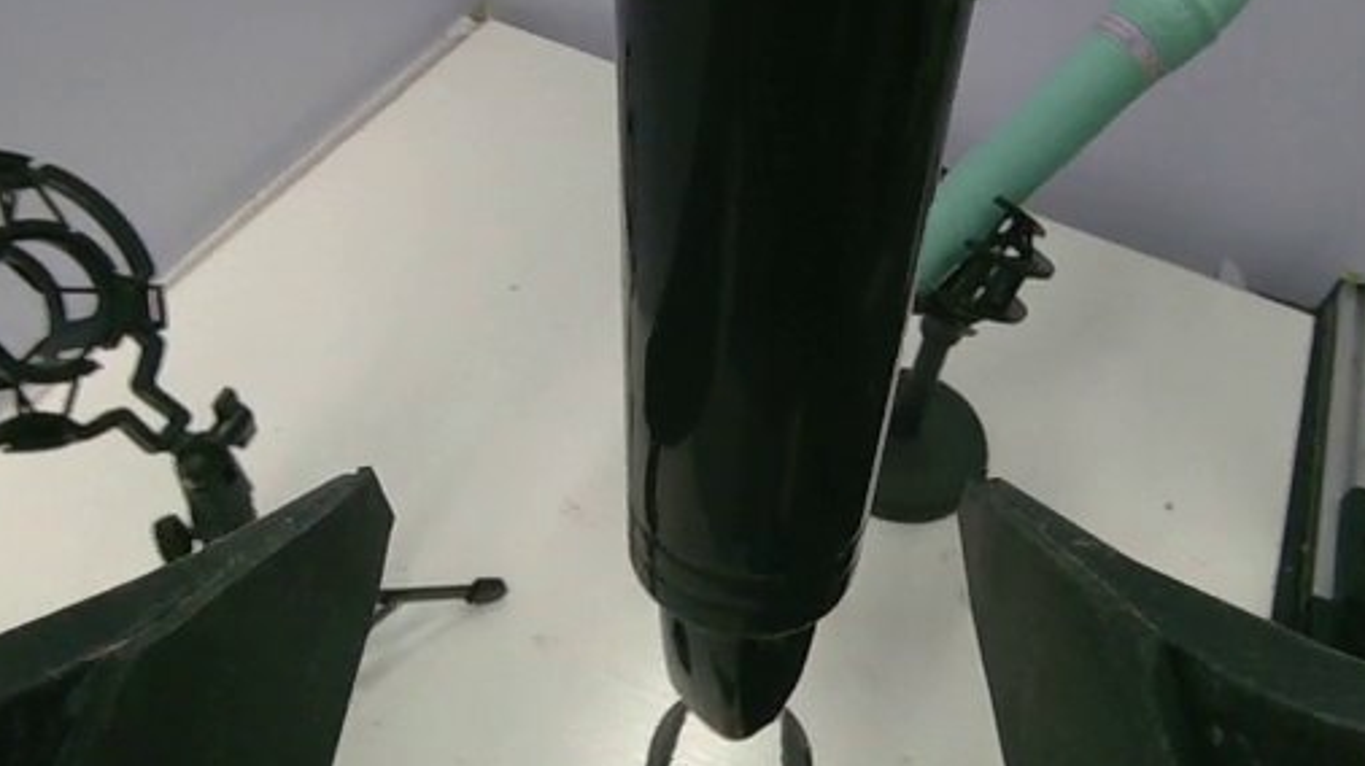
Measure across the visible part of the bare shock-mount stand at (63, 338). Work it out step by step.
True span ≈ 8.8 cm
Edges: (5, 450), (125, 221)
Span in pixels = √((125 − 5)² + (450 − 221)²) = 259 px
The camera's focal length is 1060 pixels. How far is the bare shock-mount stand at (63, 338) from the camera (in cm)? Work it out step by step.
Distance = focal length × true span ÷ span in pixels = 1060 × 8.8 ÷ 259 = 36.0 cm
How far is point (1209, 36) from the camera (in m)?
0.429
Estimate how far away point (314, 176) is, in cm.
77.6
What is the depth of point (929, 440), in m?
0.645
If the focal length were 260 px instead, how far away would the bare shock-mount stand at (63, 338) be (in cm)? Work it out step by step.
Distance = focal length × true span ÷ span in pixels = 260 × 8.8 ÷ 259 = 8.8 cm
